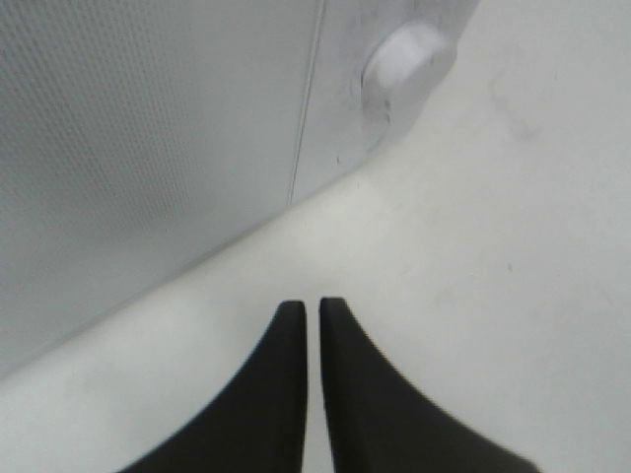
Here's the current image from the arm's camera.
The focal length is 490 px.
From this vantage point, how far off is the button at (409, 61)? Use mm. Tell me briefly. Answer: The button at (409, 61) lies at roughly 190mm from the camera.
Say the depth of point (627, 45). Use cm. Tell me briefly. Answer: The distance from the camera to point (627, 45) is 39.6cm.
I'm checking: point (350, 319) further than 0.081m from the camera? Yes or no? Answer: Yes.
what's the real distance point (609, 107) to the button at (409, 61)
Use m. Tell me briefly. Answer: The distance separating point (609, 107) and the button at (409, 61) is roughly 0.252m.
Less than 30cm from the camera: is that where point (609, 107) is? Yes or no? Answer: No.
